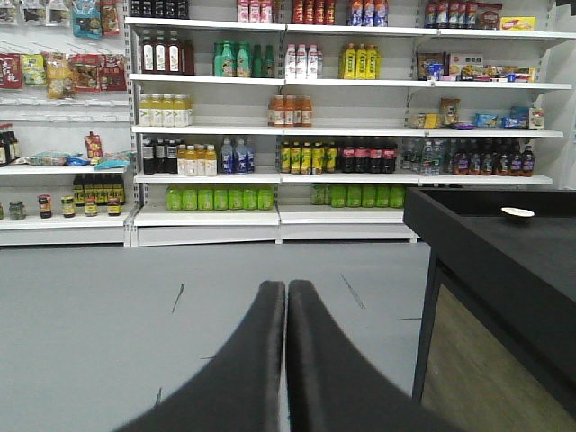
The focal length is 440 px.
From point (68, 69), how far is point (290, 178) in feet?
4.84

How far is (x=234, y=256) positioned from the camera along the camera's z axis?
8.464 feet

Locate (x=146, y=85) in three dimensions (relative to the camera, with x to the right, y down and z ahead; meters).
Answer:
(-0.863, -0.718, 2.782)

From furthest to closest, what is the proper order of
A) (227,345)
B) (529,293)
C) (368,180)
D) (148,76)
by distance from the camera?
(368,180) > (148,76) > (529,293) > (227,345)

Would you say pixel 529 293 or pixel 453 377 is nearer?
pixel 529 293

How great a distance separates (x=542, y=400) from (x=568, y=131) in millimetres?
2655

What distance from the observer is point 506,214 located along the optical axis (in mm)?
1163

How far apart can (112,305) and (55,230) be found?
2.836 ft

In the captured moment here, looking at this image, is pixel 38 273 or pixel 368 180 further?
pixel 368 180

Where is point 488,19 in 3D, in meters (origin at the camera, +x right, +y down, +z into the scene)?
(1.260, -1.136, 2.797)

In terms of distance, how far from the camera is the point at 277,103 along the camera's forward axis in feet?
9.06

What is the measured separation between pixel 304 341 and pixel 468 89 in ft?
10.75

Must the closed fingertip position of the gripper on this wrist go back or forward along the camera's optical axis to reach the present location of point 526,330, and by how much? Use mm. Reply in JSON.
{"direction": "forward", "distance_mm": 598}

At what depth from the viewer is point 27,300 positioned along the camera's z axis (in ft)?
6.67

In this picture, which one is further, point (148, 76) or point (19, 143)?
point (19, 143)

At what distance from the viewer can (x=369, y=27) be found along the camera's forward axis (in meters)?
2.59

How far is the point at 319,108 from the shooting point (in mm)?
2956

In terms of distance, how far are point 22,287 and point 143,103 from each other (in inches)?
45.01

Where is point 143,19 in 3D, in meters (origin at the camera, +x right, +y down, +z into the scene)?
(-0.766, -0.986, 2.430)

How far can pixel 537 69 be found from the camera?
302.2 centimetres

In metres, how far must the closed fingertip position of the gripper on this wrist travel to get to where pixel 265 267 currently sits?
2.35

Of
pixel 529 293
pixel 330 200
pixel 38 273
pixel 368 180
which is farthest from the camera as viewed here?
pixel 330 200

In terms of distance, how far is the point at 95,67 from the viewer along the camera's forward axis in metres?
2.72

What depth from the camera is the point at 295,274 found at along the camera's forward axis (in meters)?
2.37

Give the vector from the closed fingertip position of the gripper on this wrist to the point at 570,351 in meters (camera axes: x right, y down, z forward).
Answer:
(0.396, 0.178, 0.504)

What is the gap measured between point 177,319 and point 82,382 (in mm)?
466

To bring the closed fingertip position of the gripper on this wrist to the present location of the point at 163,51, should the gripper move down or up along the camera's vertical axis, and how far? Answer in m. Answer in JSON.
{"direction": "up", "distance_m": 0.867}
